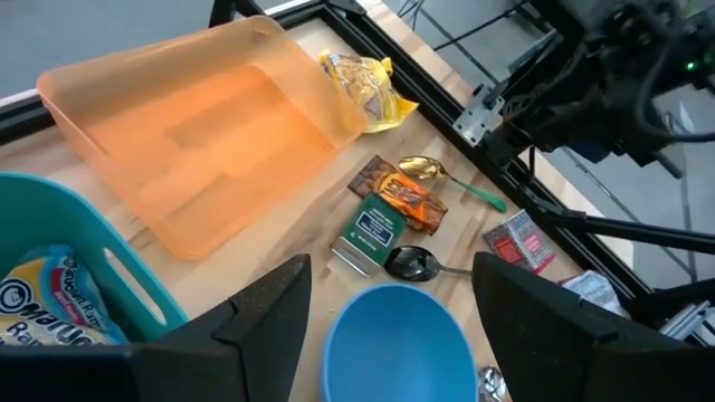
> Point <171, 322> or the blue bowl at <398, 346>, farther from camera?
The blue bowl at <398, 346>.
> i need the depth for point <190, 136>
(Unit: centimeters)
38.5 centimetres.
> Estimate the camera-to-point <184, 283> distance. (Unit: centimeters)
31.8 centimetres.
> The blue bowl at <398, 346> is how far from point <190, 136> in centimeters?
31.0 centimetres.
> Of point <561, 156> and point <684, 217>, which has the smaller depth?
Point <561, 156>.
